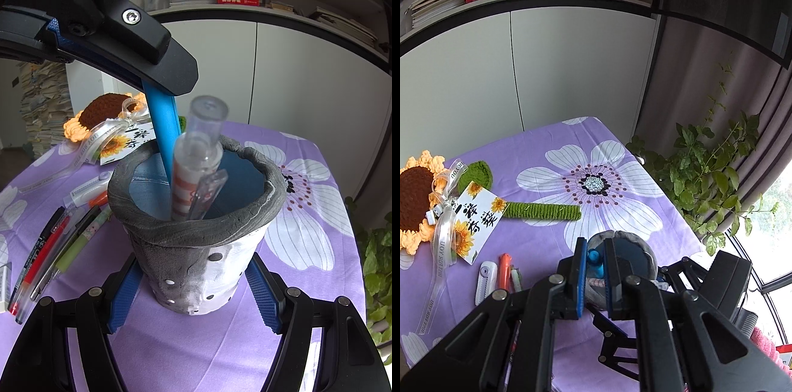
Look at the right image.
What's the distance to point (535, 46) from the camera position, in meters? 0.39 meters
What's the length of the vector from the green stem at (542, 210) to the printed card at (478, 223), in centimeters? 10 centimeters
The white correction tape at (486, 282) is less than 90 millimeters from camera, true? no
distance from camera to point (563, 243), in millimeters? 255 millimeters
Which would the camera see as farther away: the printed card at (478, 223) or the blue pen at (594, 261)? the printed card
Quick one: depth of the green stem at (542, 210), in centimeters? 26 centimeters
